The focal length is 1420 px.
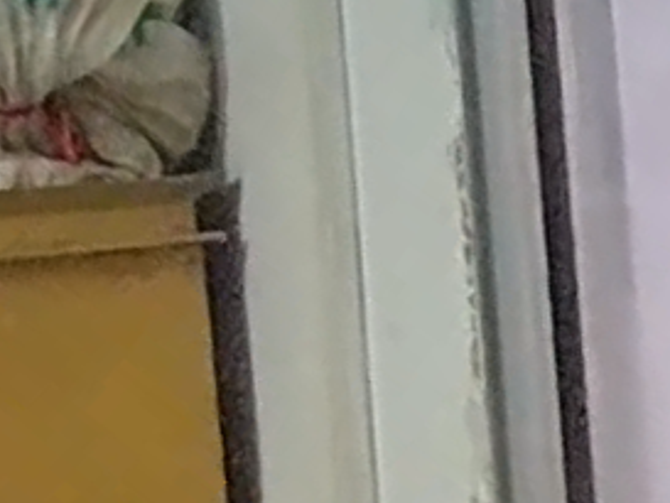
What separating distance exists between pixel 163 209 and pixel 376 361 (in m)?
0.337

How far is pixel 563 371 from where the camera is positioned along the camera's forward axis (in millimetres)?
521

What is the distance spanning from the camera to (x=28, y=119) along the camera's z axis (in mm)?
960

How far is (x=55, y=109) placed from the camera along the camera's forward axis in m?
0.961

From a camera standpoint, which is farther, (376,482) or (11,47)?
(11,47)

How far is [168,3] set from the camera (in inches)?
38.40

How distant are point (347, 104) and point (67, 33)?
314 millimetres

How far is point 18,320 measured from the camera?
0.956 m

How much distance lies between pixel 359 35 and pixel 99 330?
0.374 metres

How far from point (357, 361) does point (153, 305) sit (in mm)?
311

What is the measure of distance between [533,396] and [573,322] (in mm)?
32

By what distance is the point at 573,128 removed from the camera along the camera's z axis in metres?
0.522

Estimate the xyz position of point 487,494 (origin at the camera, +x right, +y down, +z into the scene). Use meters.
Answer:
(0.060, 0.096, 0.559)

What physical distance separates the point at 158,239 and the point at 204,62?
0.132 m

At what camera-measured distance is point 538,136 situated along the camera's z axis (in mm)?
521

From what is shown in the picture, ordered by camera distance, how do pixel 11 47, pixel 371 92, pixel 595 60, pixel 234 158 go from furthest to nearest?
pixel 234 158, pixel 11 47, pixel 371 92, pixel 595 60

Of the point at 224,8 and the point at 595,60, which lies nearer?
the point at 595,60

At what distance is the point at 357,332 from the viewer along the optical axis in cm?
70.8

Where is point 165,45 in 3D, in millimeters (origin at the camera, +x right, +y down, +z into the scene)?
(-116, -141, 982)

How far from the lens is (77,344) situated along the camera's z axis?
0.971 m

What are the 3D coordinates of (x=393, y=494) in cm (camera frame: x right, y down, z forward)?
(2.9, 11.8, 68.9)

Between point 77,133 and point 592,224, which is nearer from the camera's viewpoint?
point 592,224

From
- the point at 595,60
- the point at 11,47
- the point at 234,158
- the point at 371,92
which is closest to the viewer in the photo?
the point at 595,60
